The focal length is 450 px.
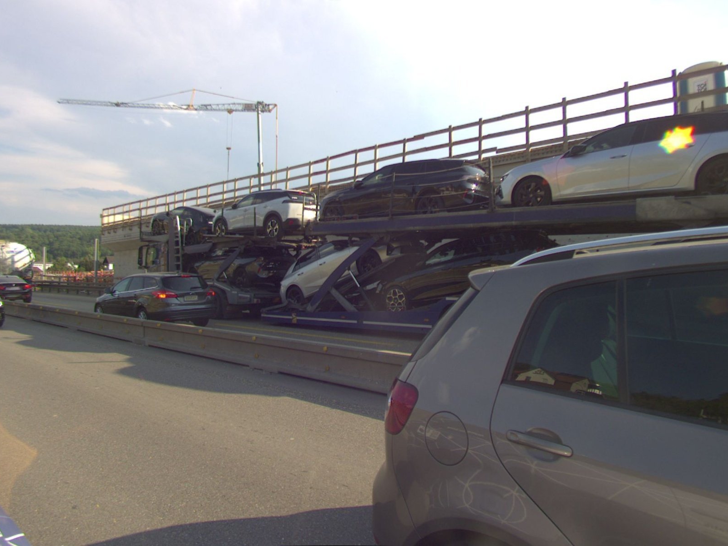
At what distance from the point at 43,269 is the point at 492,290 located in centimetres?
6074

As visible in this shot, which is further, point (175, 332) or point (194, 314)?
point (194, 314)

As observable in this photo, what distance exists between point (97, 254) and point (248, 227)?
34378 mm

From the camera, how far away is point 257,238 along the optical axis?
1300 centimetres

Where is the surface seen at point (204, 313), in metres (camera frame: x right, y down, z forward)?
(-3.82, 0.95, 10.67)

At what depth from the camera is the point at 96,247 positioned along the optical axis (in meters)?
40.5

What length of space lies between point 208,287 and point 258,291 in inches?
92.6

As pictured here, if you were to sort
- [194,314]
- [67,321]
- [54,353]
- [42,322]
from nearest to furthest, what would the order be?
1. [54,353]
2. [194,314]
3. [67,321]
4. [42,322]

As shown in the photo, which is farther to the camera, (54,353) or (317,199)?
(317,199)

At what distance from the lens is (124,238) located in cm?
3336

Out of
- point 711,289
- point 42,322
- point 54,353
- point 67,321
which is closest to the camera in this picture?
point 711,289

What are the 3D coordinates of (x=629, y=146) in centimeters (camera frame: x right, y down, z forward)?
(428, -199, 761)

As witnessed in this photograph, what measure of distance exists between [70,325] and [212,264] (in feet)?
14.7

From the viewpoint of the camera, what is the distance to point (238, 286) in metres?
13.4

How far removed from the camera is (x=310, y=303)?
38.7ft

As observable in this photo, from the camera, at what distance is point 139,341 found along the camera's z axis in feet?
30.0

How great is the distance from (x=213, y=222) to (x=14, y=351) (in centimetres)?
766

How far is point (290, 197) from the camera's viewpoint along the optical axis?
1263cm

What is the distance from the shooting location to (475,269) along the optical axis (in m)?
1.75

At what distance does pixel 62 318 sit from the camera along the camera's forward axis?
12411 mm

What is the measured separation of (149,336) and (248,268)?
204 inches

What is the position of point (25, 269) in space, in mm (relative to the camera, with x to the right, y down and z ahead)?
(-25167, -275, 32352)

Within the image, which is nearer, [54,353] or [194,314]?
[54,353]
